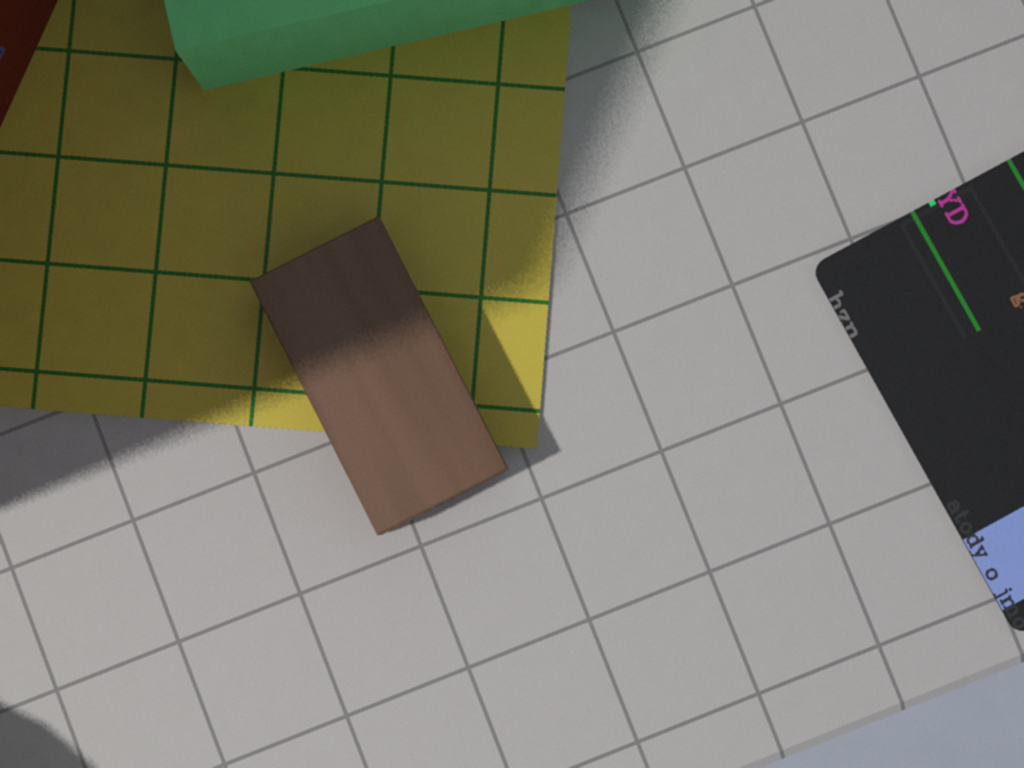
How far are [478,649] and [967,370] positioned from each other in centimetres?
11.5

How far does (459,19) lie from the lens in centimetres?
33.9

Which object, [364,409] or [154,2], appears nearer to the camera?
[364,409]

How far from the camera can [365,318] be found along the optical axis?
12.90 inches

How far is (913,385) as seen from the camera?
34.2 centimetres

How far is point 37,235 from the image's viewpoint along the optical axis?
0.343 metres

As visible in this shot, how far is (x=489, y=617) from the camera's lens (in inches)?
13.34

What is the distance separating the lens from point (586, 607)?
1.112 feet

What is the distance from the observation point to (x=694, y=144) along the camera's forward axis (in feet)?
1.136

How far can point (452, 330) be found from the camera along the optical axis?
342mm

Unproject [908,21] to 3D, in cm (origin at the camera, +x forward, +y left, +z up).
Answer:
(34.8, -8.3, 7.6)

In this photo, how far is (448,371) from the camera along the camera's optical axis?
1.072 ft

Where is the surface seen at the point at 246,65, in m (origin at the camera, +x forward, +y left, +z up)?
(0.336, 0.053, 0.064)

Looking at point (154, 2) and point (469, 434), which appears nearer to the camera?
point (469, 434)

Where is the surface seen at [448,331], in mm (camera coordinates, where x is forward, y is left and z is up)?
(342, 13, 11)

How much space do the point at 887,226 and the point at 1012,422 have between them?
47 millimetres

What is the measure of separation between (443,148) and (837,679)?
135mm

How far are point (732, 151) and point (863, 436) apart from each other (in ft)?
0.212

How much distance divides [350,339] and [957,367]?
124mm

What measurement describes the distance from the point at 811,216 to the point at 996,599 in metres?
0.087
